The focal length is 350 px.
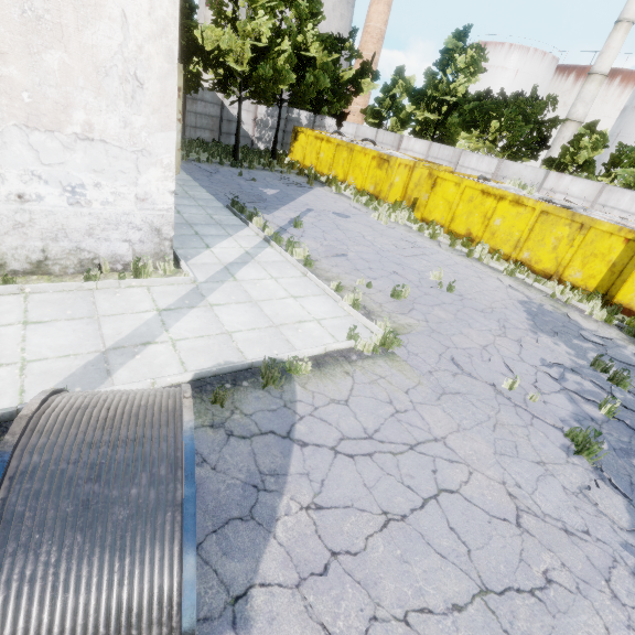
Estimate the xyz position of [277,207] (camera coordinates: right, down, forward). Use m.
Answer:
(-1.76, -4.71, 15.09)

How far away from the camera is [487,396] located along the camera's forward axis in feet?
21.8

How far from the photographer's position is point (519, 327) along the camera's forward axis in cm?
975

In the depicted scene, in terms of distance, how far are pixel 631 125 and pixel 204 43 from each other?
154 feet

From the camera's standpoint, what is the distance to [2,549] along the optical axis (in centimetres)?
140

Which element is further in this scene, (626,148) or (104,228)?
(626,148)

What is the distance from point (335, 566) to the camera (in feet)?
11.4

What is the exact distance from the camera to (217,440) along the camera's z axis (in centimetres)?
442

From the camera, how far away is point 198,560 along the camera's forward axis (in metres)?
3.26

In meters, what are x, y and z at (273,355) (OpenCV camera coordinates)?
(-0.75, 0.65, 5.96)

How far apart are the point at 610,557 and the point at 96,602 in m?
5.55

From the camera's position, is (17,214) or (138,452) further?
(17,214)

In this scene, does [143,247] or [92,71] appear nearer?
[92,71]

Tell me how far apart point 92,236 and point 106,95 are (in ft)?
8.28

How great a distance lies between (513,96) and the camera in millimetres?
24476

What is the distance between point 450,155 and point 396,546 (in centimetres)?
2669

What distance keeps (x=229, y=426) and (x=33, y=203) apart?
5.34 metres

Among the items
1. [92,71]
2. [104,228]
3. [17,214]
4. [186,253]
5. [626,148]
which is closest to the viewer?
[92,71]

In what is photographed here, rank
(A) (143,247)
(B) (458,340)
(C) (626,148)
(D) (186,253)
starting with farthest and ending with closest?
(C) (626,148) → (D) (186,253) → (B) (458,340) → (A) (143,247)

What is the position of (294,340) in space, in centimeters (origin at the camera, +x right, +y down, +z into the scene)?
(-45, 43, 676)

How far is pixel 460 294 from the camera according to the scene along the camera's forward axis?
10.9 metres

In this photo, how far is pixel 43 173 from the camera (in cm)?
588

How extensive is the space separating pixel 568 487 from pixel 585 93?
5426cm
